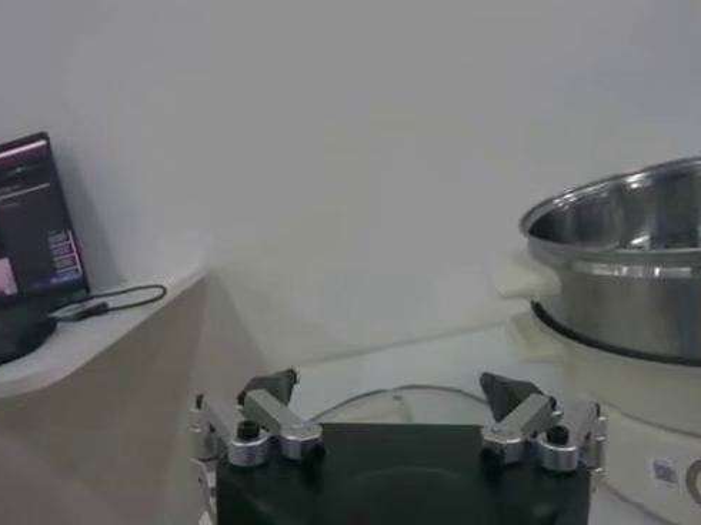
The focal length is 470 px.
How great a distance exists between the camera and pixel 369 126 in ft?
2.244

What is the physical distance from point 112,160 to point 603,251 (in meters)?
0.727

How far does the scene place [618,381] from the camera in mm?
319

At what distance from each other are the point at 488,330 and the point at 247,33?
56.2 cm

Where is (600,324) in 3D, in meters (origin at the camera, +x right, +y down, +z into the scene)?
(0.172, 0.043, 0.314)

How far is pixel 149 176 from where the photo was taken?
753 millimetres

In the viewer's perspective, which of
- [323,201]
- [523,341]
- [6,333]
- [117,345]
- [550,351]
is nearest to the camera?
[550,351]

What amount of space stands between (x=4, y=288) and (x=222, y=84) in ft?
1.577

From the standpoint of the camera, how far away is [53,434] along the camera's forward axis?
90.8 centimetres

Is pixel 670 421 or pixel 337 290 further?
pixel 337 290

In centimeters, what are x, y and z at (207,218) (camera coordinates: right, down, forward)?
(-22.5, -6.9, 75.5)

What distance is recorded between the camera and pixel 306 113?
0.693 meters

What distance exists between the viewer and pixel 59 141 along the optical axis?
0.763m

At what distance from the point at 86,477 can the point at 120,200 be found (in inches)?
21.90

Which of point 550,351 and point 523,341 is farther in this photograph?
point 523,341

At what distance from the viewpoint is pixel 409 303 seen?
2.418 feet

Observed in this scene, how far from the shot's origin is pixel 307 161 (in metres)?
0.709

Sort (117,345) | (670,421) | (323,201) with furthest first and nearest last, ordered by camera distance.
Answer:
(117,345)
(323,201)
(670,421)

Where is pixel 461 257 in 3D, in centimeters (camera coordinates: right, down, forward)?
(17.0, -0.8, 70.8)

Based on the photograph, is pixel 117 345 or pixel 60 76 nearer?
pixel 60 76

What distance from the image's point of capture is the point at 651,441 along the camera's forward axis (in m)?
0.320

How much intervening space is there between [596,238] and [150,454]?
844mm

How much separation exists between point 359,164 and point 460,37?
0.731ft
